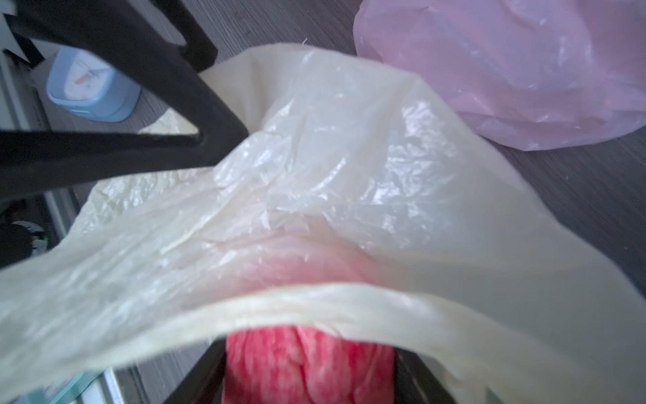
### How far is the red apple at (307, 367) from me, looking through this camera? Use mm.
around 63 mm

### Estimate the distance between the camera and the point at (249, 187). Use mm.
around 72 mm

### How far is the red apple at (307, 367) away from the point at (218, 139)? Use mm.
around 68 mm

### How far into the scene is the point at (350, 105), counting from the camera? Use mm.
around 76 mm

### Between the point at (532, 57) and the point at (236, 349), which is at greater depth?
the point at (532, 57)

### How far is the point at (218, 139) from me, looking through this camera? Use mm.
around 71 mm

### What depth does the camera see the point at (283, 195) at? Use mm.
around 71 mm

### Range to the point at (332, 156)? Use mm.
around 73 mm

